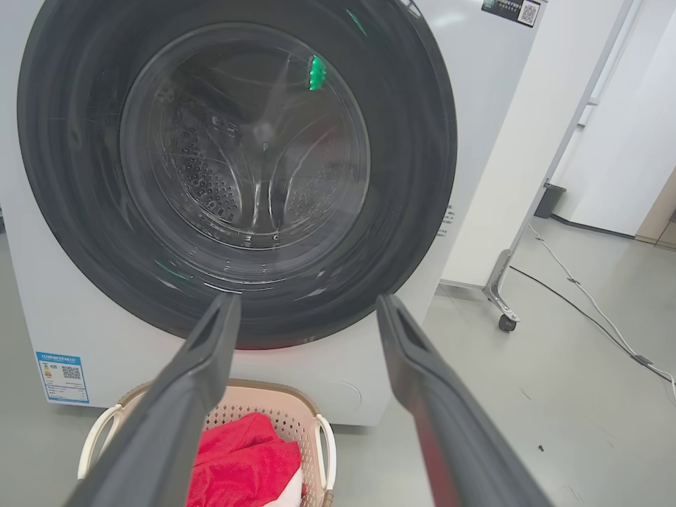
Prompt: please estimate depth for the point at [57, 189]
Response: Around 0.338 m.

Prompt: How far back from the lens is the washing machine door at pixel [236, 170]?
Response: Looks like 0.424 m.

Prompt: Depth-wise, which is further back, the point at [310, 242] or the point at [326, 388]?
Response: The point at [326, 388] is further away.

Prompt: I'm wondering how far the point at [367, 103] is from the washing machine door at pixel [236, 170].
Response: Around 0.175 m, point to point.

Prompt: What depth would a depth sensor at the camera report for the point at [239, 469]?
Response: I'd say 0.406 m.

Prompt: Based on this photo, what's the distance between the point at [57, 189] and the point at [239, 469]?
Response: My estimate is 0.384 m.

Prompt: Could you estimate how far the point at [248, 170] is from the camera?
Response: Approximately 0.426 m.

